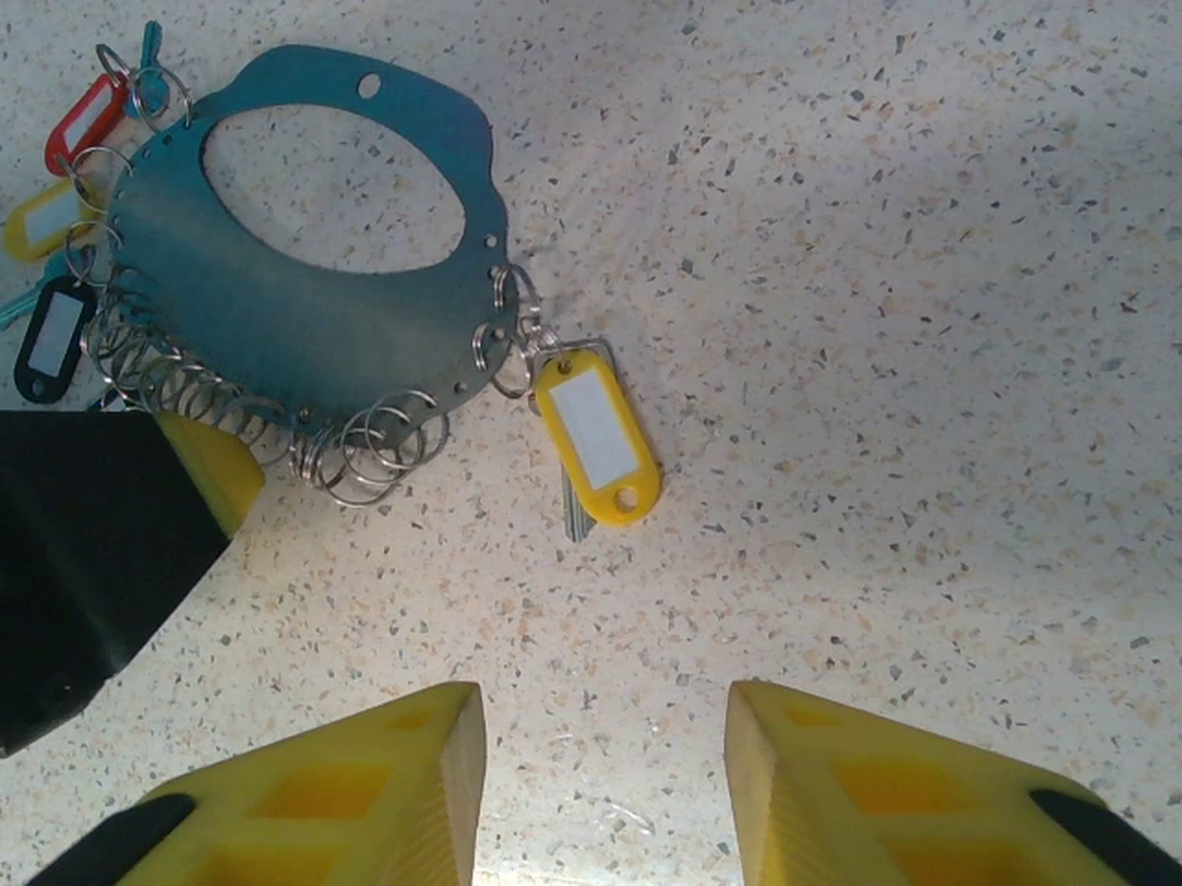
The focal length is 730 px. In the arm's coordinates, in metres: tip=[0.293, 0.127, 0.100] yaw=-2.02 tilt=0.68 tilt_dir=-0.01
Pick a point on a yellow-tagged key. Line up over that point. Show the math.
Yellow-tagged key: at (595, 438)
Where the gripper would land: (721, 643)
Gap right in the picture ≈ -0.031 m
Gap up in the picture ≈ 0.053 m
Picture right, in the arm's axes = (cos(yaw), sin(yaw)) = (cos(-2.02), sin(-2.02)) = (-0.434, -0.901)
Picture up, in the arm's axes = (-sin(yaw), cos(yaw)) = (0.901, -0.434)
Move = gap right × picture right + gap up × picture up = -0.031 × (-0.434, -0.901) + 0.053 × (0.901, -0.434) = (0.061, 0.005) m
Goal = tip + move = (0.293, 0.127) + (0.061, 0.005) = (0.354, 0.132) m
Distance to move = √(0.061² + 0.005²) = 0.061 m
Lined up before moving (within 0.02 m)? 0.061 ≥ 0.02, so no
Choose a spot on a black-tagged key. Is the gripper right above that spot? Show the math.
Black-tagged key: at (52, 333)
Where the gripper would land: (721, 643)
Gap right in the picture ≈ -0.242 m
Gap up in the picture ≈ 0.104 m
Picture right, in the arm's axes = (cos(yaw), sin(yaw)) = (cos(-2.02), sin(-2.02)) = (-0.434, -0.901)
Picture up, in the arm's axes = (-sin(yaw), cos(yaw)) = (0.901, -0.434)
Move = gap right × picture right + gap up × picture up = -0.242 × (-0.434, -0.901) + 0.104 × (0.901, -0.434) = (0.199, 0.173) m
Goal = tip + move = (0.293, 0.127) + (0.199, 0.173) = (0.492, 0.300) m
Distance to move = √(0.199² + 0.173²) = 0.264 m
Lined up (within 0.02 m)? 0.264 ≥ 0.02, so no
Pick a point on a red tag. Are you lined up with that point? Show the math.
Red tag: at (84, 120)
Where the gripper would land: (721, 643)
Gap right in the picture ≈ -0.236 m
Gap up in the picture ≈ 0.188 m
Picture right, in the arm's axes = (cos(yaw), sin(yaw)) = (cos(-2.02), sin(-2.02)) = (-0.434, -0.901)
Picture up, in the arm's axes = (-sin(yaw), cos(yaw)) = (0.901, -0.434)
Move = gap right × picture right + gap up × picture up = -0.236 × (-0.434, -0.901) + 0.188 × (0.901, -0.434) = (0.272, 0.131) m
Goal = tip + move = (0.293, 0.127) + (0.272, 0.131) = (0.565, 0.258) m
Distance to move = √(0.272² + 0.131²) = 0.302 m
Lined up (within 0.02 m)? 0.302 ≥ 0.02, so no
